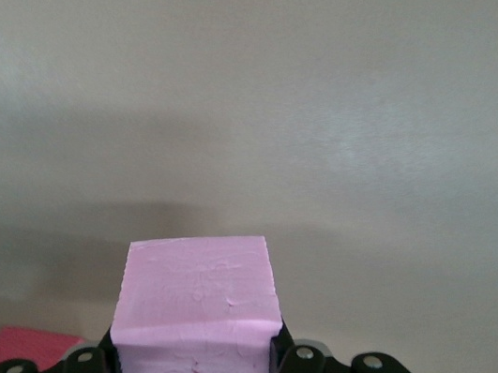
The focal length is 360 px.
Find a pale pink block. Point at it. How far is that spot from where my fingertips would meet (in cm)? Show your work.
Where the fingertips would meet: at (200, 319), depth ≈ 16.4 cm
Pale pink block: at (198, 314), depth ≈ 12.9 cm
Ahead = object depth − fingertip depth = 12.9 − 16.4 = -3.5 cm
Right of the fingertips ≈ 0.2 cm
Down from the fingertips ≈ -1.4 cm
Total distance = √(ahead² + right² + down²) = √((-3.5)² + 0.2² + (-1.4)²) = 3.8 cm
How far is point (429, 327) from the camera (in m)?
0.27
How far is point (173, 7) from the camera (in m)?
0.24
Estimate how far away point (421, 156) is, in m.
0.26
